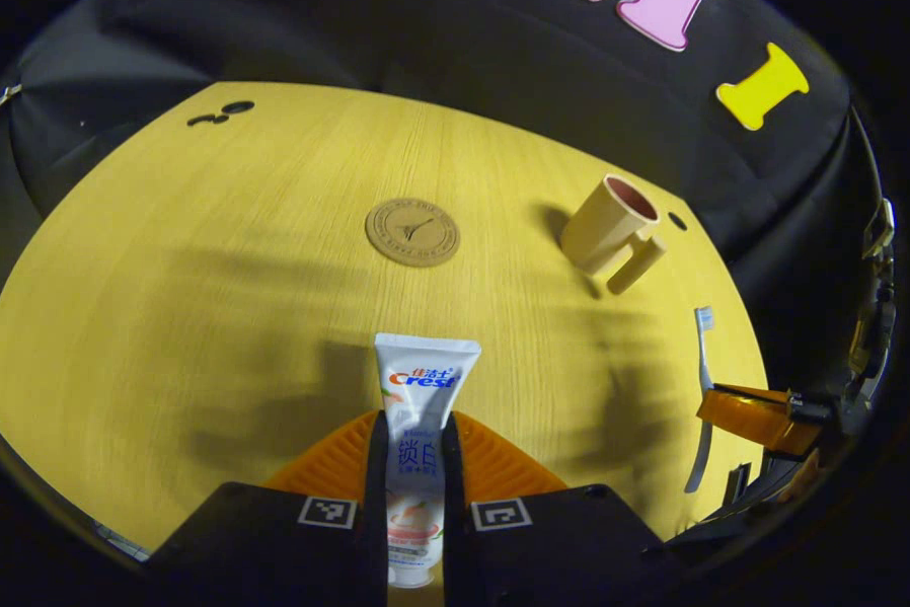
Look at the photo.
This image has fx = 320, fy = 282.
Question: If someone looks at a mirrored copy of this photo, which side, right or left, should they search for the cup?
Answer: left

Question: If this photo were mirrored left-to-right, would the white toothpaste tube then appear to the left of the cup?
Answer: no

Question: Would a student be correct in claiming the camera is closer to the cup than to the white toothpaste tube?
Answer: no

